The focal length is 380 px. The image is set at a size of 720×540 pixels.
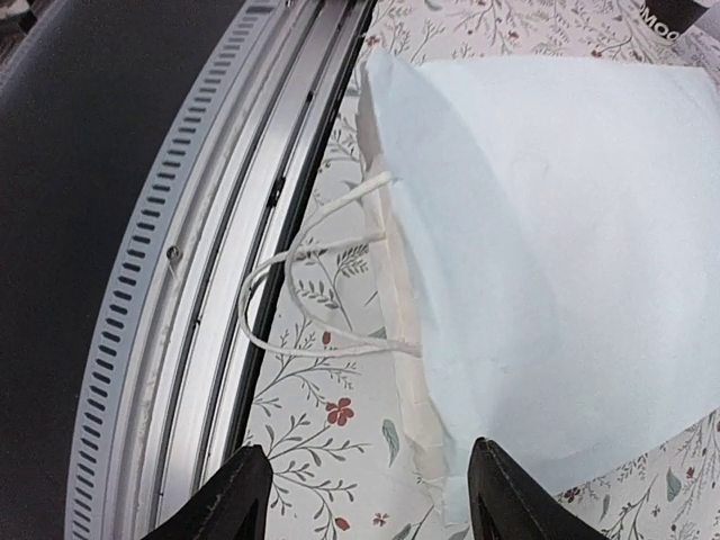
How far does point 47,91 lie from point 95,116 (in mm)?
114

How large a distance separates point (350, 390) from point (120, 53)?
410 mm

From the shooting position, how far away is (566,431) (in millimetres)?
117

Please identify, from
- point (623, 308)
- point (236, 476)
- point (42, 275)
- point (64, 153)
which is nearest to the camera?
point (236, 476)

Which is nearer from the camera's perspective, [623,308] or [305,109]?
[623,308]

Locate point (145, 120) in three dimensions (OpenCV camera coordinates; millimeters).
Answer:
(-194, -131, 290)

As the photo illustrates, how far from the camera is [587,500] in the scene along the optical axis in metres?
0.22

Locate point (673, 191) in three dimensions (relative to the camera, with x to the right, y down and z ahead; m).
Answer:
(0.148, -0.036, 0.138)

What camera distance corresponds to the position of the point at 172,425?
22.8cm

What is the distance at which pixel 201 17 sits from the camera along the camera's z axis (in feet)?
1.07

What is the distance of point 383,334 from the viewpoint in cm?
24.9

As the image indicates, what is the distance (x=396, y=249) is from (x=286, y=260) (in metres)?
0.12

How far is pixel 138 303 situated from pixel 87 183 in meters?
0.13

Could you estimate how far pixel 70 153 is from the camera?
0.28m

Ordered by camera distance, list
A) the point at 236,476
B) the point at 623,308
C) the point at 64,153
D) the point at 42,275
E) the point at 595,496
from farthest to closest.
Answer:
the point at 64,153, the point at 42,275, the point at 595,496, the point at 623,308, the point at 236,476

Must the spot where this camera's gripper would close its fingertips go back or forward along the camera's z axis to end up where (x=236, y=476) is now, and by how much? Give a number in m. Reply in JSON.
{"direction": "back", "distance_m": 0.017}

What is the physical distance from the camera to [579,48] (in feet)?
1.07

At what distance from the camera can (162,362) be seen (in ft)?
0.79

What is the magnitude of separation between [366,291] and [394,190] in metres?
0.12

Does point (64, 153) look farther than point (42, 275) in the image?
Yes

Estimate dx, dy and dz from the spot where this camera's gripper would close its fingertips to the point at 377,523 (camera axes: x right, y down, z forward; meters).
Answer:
(0.009, 0.118, 0.123)

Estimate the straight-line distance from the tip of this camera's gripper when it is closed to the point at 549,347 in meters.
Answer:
0.08

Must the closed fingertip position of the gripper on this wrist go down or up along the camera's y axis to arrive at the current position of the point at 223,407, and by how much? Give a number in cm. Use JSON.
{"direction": "down", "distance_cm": 4.2}

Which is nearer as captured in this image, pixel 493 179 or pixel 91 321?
pixel 493 179

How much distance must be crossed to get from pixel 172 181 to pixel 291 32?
0.18 meters

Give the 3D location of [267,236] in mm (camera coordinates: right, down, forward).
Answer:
(-67, -21, 264)

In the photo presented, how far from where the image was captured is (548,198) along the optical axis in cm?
14.2
